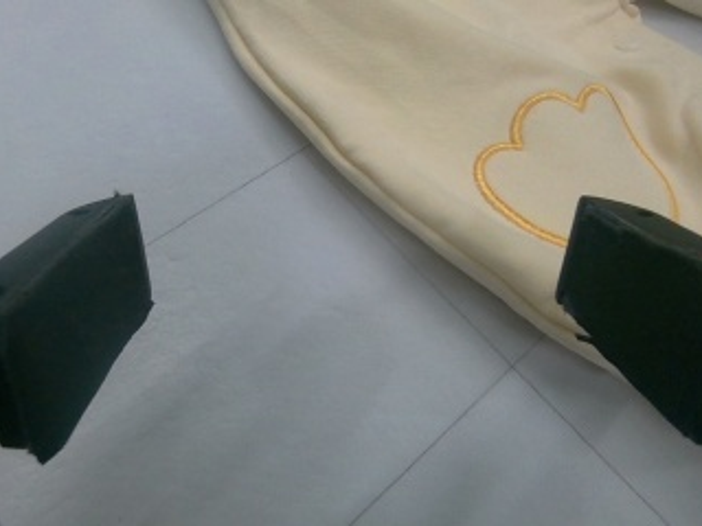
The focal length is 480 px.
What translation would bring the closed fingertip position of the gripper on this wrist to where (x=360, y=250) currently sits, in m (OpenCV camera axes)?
(0.005, 0.001, 0.037)

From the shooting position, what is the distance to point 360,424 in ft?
0.400

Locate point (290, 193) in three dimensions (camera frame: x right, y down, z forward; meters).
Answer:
(-0.019, -0.022, 0.151)

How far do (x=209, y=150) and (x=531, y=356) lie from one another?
0.386 ft

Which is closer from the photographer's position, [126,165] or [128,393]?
[128,393]

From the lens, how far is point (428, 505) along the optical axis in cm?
11.5

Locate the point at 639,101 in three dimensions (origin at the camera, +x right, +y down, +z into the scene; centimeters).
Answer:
(9.2, -5.2, 15.8)

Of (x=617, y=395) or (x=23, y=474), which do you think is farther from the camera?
(x=617, y=395)

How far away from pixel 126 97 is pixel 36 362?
128mm

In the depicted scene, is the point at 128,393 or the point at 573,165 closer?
the point at 128,393

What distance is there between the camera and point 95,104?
159 mm

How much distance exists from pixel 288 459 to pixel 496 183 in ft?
0.306

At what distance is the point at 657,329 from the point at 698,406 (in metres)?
0.011

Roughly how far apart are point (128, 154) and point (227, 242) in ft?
0.155

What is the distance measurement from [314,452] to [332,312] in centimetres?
3.7

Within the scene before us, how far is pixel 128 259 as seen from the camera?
84 mm

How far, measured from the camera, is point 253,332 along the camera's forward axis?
0.425 feet

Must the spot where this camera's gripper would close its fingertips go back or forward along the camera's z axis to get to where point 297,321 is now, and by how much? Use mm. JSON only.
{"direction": "forward", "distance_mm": 25}

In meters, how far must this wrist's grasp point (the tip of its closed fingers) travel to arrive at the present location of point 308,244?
0.037

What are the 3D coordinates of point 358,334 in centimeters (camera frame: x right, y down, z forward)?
(0.2, 2.0, 13.3)

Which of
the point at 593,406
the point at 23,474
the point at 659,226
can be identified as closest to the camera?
the point at 659,226

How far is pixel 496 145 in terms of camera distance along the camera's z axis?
143mm

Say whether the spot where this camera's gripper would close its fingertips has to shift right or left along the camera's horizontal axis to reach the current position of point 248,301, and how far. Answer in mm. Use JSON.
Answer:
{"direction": "left", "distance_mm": 27}

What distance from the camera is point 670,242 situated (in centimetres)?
7.2

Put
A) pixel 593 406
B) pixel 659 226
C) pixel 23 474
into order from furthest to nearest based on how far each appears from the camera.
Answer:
1. pixel 593 406
2. pixel 23 474
3. pixel 659 226

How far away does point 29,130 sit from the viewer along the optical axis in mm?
151

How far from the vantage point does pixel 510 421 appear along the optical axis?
0.127m
